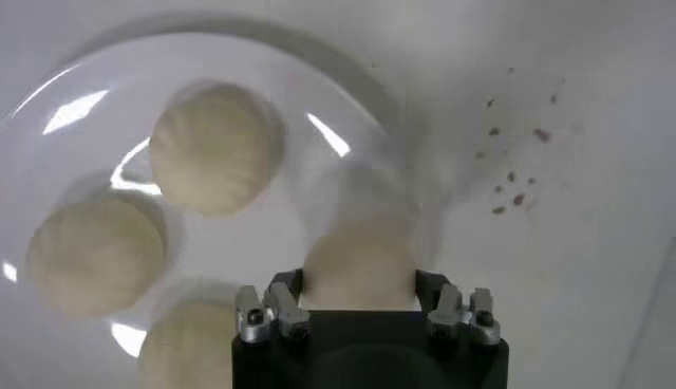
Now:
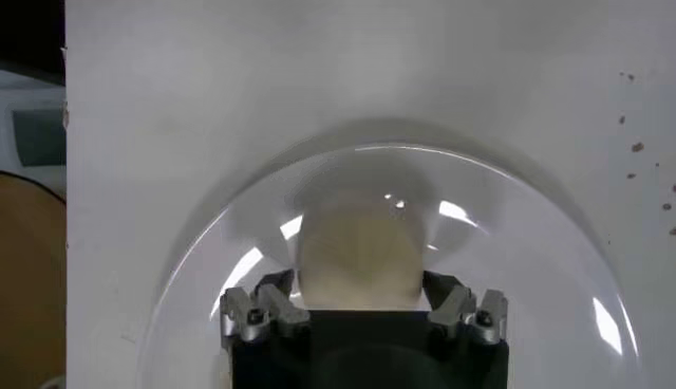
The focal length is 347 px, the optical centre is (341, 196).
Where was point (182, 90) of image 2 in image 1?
out of view
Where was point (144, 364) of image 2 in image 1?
out of view
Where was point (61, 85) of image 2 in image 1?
out of view
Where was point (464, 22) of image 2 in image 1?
out of view
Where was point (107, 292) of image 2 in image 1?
out of view
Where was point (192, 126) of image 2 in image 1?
out of view
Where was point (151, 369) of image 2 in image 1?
out of view
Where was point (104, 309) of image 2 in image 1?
out of view
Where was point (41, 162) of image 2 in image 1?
out of view
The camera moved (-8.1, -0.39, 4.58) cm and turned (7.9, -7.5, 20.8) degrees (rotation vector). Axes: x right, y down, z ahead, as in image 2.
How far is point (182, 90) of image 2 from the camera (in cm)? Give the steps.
Match in image 1: out of view, so can't triangulate
Depth ≈ 24.6 cm
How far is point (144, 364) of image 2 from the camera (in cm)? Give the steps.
Match in image 1: out of view, so can't triangulate
Depth ≈ 21.9 cm
